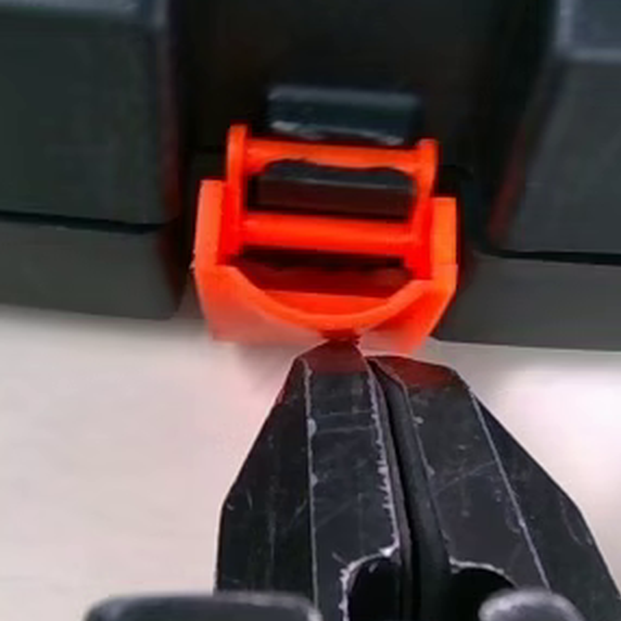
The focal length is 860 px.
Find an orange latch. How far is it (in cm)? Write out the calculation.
Position in the image: (285, 276)
Endpoints: (198, 230), (453, 248)
Size in pixels = √((453 - 198)² + (248 - 230)²) = 256 px
Real size ≈ 2.6 cm
Distance = focal length · real size / size in pixels = 860 · 2.6 / 256 = 8.7 cm
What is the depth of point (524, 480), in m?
0.072
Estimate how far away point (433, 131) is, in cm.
8.8
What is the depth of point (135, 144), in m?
0.084
